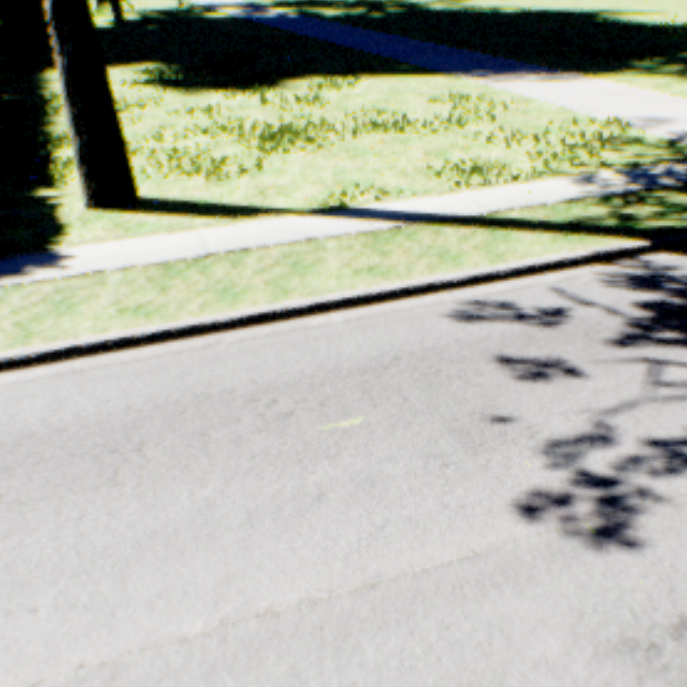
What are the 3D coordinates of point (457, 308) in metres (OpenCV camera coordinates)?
(1.28, -0.34, 8.76)

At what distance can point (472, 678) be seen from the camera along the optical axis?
4.08m

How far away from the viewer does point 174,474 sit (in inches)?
244

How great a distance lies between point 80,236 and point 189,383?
17.0 feet

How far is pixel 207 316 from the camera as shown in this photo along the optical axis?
873cm

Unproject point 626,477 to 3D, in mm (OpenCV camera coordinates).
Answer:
(2112, 1004, 5649)

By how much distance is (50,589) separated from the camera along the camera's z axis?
5093 millimetres

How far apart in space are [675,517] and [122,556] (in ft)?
12.4

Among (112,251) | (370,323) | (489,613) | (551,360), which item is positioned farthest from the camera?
(112,251)

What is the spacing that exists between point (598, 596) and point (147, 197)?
10.9 m

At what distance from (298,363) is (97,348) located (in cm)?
210

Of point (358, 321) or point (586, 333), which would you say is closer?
point (586, 333)

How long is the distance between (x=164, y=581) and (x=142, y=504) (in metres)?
0.93

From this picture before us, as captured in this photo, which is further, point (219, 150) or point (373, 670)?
point (219, 150)

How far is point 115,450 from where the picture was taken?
660cm

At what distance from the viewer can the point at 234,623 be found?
464cm

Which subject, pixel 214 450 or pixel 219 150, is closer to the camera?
pixel 214 450

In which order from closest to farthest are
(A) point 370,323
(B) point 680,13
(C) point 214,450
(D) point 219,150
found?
(C) point 214,450, (A) point 370,323, (D) point 219,150, (B) point 680,13

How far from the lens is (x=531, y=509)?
5.40 m

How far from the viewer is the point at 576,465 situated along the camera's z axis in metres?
5.85

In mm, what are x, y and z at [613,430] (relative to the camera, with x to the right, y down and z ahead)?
(2216, 719, 6255)

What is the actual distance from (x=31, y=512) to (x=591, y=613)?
4.02 metres

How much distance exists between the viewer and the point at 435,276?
30.7 ft
